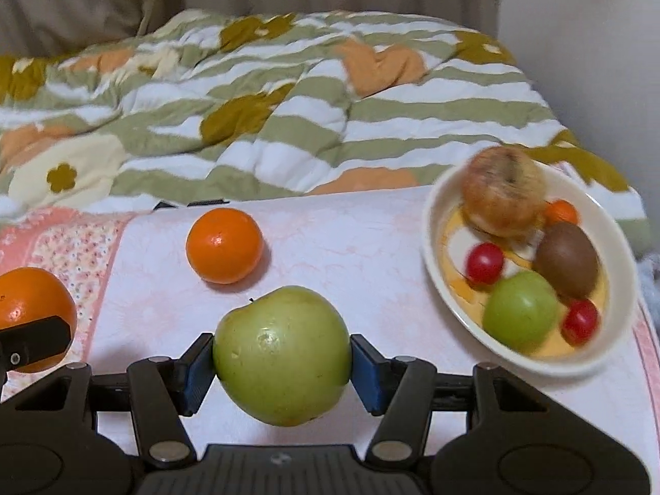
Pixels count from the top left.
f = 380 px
Could you tell me the width of the large blemished apple at 280,352, in inches?

1.8 inches

What's the distance to the large blemished apple at 280,352 from the camera position, in inches?

4.5 inches

